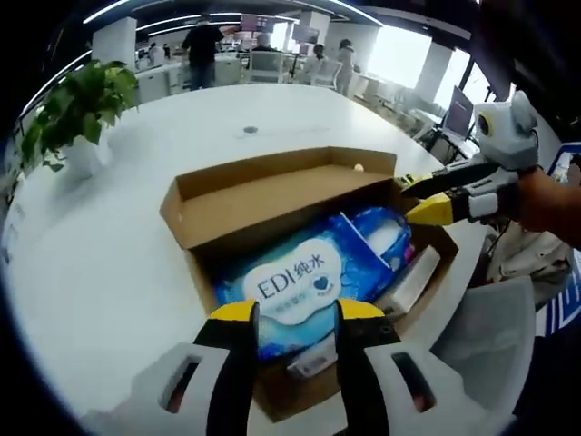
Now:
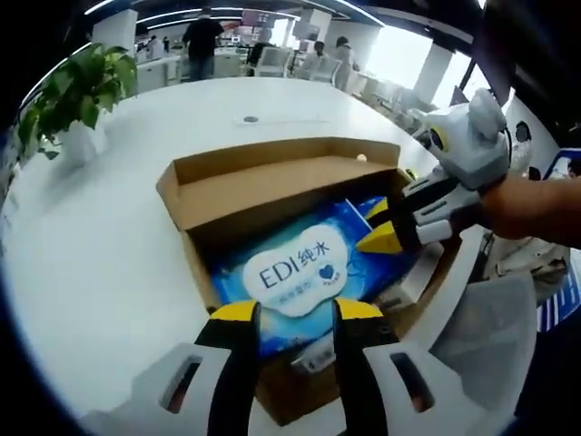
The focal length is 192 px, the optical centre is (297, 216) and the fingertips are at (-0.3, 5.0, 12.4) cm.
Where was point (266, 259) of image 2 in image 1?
[264, 271]
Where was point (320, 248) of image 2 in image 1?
[316, 261]
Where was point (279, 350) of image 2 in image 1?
[276, 355]
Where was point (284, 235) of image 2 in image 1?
[282, 249]
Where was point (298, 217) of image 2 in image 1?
[295, 231]
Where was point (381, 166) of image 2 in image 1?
[378, 176]
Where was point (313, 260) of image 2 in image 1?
[309, 272]
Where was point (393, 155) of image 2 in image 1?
[390, 165]
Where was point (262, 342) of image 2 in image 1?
[260, 347]
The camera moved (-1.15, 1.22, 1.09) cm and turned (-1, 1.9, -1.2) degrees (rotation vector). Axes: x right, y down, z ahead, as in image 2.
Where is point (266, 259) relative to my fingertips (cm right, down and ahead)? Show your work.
Same point in image 1: (264, 271)
Lens distortion: small
Without the rotation = (264, 271) rotated by (1, -1.9, 1.2) degrees = (256, 267)
Disparity in x = 256 − 266 = -10 px
Pixels from centre = 256 − 297 = -41 px
Depth = (focal length × move right − pixels from centre × move ahead) ÷ disparity = (192 × (-1.15) − (-41) × 1.09) ÷ (-10) = (-220.8 − (-44.69)) ÷ (-10) = -176.11 ÷ (-10) = 17.6 cm
Right of the camera = (x − centre x) × depth ÷ focal length = (266 − 297) × 17.6 ÷ 192 = -2.8 cm
Down from the camera = (y − centre y) × depth ÷ focal length = (259 − 216) × 17.6 ÷ 192 = 3.9 cm
Offset = (right, down, depth) − fingertips = (-2.8, 3.9, 17.6) − (-0.3, 5.0, 12.4) = (-2.5, -1.1, 5.2) cm
Between the fingers? no
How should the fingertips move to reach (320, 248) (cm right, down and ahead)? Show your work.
Same point in image 1: (316, 261)
Lens distortion: too large to triangulate
Estimated depth ≈ 19.2 cm
Right of the camera = (x − centre x) × depth ÷ focal length = (320 − 297) × 19.2 ÷ 192 = 2.3 cm
Down from the camera = (y − centre y) × depth ÷ focal length = (248 − 216) × 19.2 ÷ 192 = 3.2 cm
Offset = (right, down, depth) − fingertips = (2.3, 3.2, 19.2) − (-0.3, 5.0, 12.4) = (2.6, -1.8, 6.8) cm
Between the fingers? no
